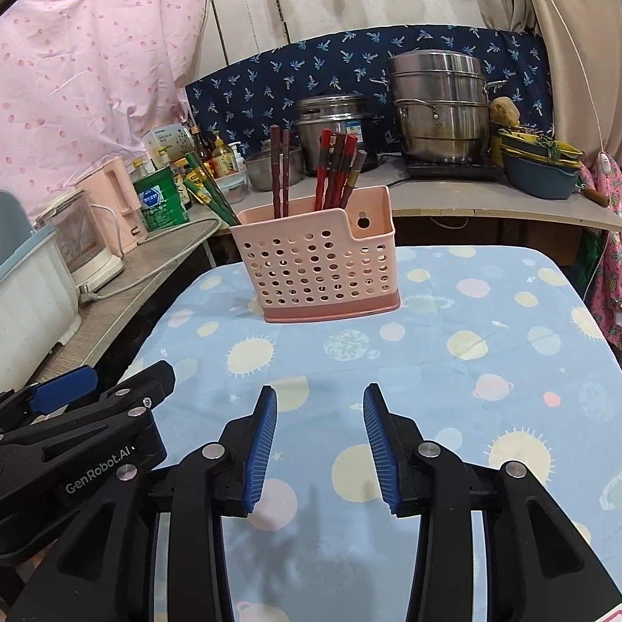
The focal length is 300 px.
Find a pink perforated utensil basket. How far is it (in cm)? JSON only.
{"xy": [316, 266], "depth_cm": 34.5}
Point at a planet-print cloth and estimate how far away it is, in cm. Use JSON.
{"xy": [502, 368], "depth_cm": 26.5}
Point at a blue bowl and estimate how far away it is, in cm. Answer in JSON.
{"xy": [539, 180], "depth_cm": 50.5}
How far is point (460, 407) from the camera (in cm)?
24.7
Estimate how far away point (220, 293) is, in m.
0.496
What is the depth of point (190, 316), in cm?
45.9
